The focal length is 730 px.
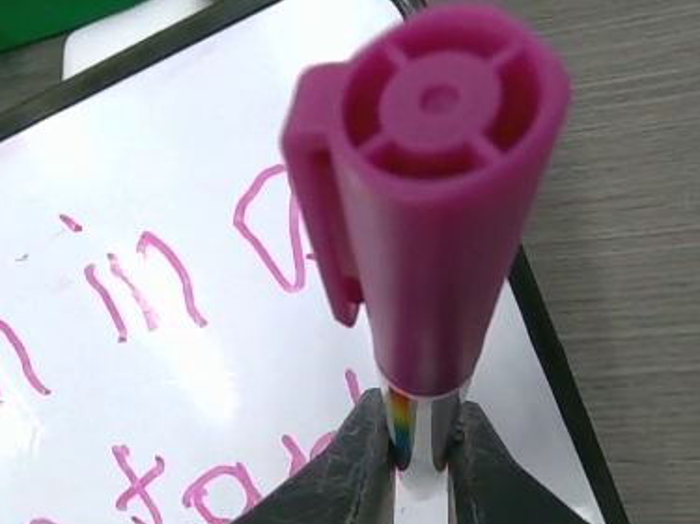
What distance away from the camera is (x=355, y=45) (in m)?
0.17

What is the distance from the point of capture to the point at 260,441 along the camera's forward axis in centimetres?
19.4

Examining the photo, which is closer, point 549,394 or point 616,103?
point 549,394

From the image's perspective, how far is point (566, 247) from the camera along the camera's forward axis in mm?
269

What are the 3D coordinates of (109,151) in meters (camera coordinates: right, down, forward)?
(-0.057, -0.026, 0.184)

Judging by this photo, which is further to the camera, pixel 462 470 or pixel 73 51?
pixel 73 51

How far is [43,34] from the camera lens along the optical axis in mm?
427

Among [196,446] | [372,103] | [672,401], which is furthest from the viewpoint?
[672,401]

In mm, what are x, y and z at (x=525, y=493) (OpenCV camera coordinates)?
(22, 29, 89)

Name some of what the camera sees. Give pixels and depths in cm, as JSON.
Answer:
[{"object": "magenta marker", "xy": [424, 198], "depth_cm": 4.1}]

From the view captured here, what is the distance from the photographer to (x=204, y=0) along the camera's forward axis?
335 mm

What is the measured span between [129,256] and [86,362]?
3.4cm

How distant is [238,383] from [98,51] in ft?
0.69

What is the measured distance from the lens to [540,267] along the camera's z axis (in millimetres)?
270

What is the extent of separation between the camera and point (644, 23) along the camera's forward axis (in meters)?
0.29

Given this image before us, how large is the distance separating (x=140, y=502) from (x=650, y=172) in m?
0.21

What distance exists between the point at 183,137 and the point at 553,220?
151 mm

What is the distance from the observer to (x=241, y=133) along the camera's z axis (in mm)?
176
